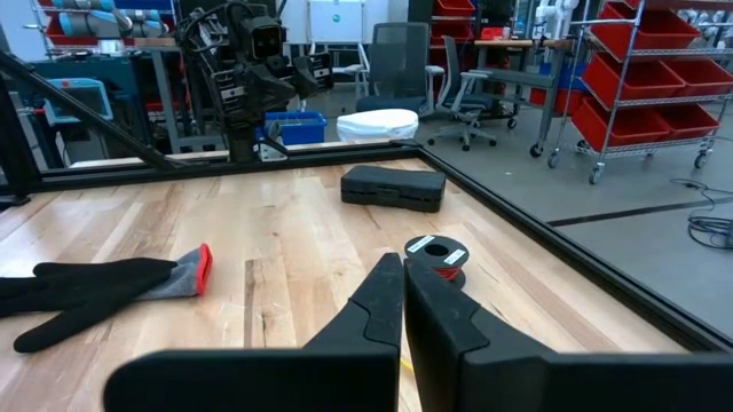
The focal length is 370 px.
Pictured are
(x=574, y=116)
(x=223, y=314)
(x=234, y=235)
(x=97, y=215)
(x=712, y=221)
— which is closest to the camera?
(x=223, y=314)

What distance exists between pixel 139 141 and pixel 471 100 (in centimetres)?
332.8

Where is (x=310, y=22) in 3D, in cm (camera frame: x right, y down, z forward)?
(-69.3, -222.0, 439.3)

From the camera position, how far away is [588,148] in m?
3.082

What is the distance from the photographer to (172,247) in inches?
18.36

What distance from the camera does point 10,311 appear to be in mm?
347

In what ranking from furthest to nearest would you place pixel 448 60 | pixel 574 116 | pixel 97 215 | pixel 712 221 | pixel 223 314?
1. pixel 448 60
2. pixel 574 116
3. pixel 712 221
4. pixel 97 215
5. pixel 223 314

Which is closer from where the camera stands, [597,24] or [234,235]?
[234,235]

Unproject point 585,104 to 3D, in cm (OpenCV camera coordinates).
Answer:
(168.6, -80.5, 285.5)

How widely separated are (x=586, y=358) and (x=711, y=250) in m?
2.613

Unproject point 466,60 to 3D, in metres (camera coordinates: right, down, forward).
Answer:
(1.052, -1.596, 3.969)

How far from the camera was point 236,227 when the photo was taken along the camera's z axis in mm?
517

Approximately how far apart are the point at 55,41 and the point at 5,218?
7.296ft

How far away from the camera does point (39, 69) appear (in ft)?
6.160

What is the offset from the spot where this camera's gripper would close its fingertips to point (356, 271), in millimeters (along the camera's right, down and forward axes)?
(-24, 53, 308)

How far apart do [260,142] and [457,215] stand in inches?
16.44

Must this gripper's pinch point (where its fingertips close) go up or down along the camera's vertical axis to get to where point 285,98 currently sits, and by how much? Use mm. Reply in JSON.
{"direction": "up", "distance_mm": 165}

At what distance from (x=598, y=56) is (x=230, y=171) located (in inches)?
117.68

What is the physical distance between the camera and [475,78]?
11.366ft

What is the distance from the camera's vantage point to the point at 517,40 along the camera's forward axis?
11.368ft

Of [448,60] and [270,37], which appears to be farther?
[448,60]

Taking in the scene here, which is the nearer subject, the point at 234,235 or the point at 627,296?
the point at 627,296

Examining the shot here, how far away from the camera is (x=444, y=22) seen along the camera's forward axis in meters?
4.149

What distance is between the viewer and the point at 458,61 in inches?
151.21

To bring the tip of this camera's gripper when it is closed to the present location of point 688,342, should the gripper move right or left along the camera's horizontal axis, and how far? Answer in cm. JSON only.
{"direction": "right", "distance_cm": 26.1}

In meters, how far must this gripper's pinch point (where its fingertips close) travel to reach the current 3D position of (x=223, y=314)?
0.299

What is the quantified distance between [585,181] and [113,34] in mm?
3288
